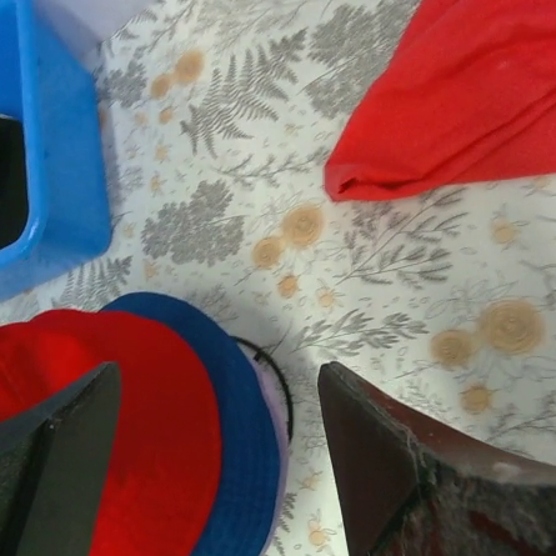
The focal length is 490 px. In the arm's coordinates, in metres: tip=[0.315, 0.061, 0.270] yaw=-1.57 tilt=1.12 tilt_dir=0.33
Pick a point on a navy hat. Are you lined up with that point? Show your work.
Navy hat: pixel (236, 475)
Where the gripper would land if lowered vertically: (420, 373)
Offset right in the picture ≈ -0.078 m
Offset up in the picture ≈ -0.060 m
Picture right, in the arm's axes = (cos(yaw), sin(yaw)) = (cos(-1.57), sin(-1.57)) = (0.001, -1.000)
Picture up, in the arm's axes = (-sin(yaw), cos(yaw)) = (1.000, 0.001)
Move = offset right × picture right + offset up × picture up = -0.078 × (0.001, -1.000) + (-0.060) × (1.000, 0.001) = (-0.060, 0.078) m
Goal = tip + move = (0.315, 0.061) + (-0.060, 0.078) = (0.255, 0.139) m
Length of the move = √((-0.060)² + 0.078²) = 0.098 m
Lined up (within 0.02 m)? 0.098 ≥ 0.02, so no
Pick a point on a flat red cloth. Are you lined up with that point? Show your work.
Flat red cloth: pixel (480, 100)
Where the gripper would land if lowered vertically: (420, 373)
Offset right in the picture ≈ 0.056 m
Offset up in the picture ≈ 0.188 m
Picture right, in the arm's axes = (cos(yaw), sin(yaw)) = (cos(-1.57), sin(-1.57)) = (0.001, -1.000)
Picture up, in the arm's axes = (-sin(yaw), cos(yaw)) = (1.000, 0.001)
Move = offset right × picture right + offset up × picture up = 0.056 × (0.001, -1.000) + 0.188 × (1.000, 0.001) = (0.188, -0.056) m
Goal = tip + move = (0.315, 0.061) + (0.188, -0.056) = (0.503, 0.005) m
Length of the move = √(0.188² + (-0.056)²) = 0.196 m
Lined up (within 0.02 m)? 0.196 ≥ 0.02, so no
